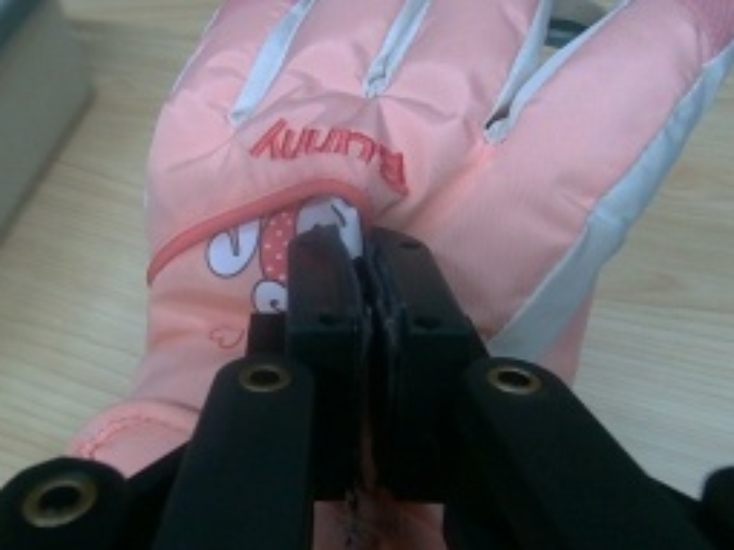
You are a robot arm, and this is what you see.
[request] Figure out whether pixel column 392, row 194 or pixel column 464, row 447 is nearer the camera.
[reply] Pixel column 464, row 447 is closer to the camera.
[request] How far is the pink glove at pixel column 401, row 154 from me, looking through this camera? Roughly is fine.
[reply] Roughly 12 centimetres.
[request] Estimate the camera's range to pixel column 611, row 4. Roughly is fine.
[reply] It's about 38 centimetres away.
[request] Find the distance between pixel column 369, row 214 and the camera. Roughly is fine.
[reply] Depth: 12 centimetres.
